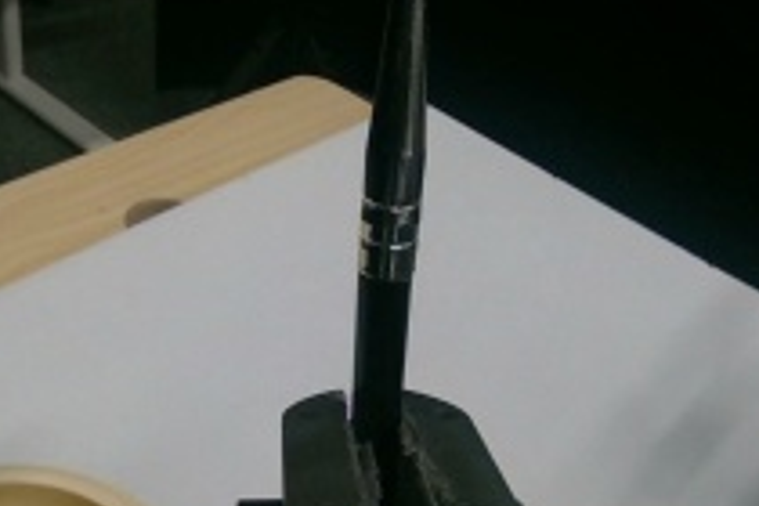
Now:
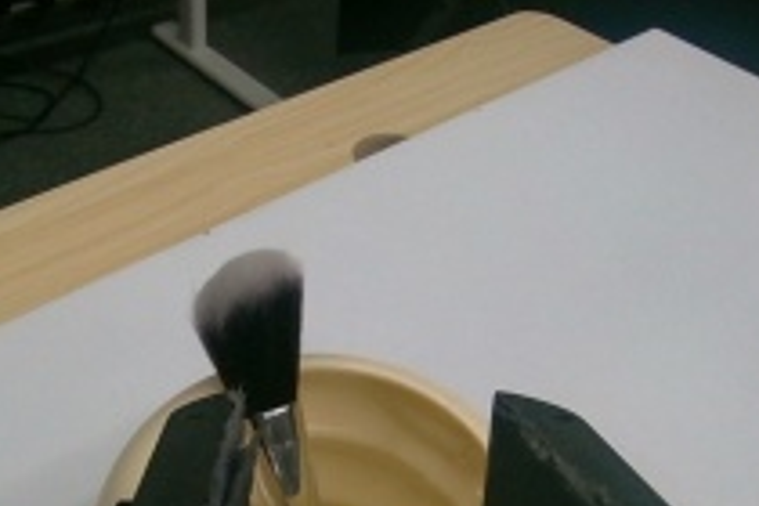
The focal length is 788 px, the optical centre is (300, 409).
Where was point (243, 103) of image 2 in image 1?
[63, 136]
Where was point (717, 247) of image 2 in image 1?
[456, 310]
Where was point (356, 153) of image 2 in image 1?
[128, 219]
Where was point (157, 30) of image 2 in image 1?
out of view
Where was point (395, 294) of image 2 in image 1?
[151, 366]
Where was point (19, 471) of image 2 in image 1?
out of view
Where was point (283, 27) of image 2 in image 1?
[105, 59]
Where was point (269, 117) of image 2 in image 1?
[42, 181]
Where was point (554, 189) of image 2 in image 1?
[312, 257]
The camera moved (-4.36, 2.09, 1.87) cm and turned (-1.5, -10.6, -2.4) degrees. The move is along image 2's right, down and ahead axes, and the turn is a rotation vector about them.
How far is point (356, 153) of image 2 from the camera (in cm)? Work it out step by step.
In image 1: (128, 219)
Lens distortion: small
Without the rotation = (128, 219) rotated by (1.5, 10.6, 2.4) degrees = (284, 197)
Parallax in x = 284 − 356 = -72 px
Pixels from centre = 284 − 300 = -16 px
Depth = (focal length × move right − pixels from centre × move ahead) ÷ parallax = (788 × (-4.36) − (-16) × 1.87) ÷ (-72) = (-3435.68 − (-29.92)) ÷ (-72) = -3405.76 ÷ (-72) = 47.3 cm
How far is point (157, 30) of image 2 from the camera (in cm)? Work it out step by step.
In image 1: out of view, so can't triangulate
Depth ≈ 190.0 cm
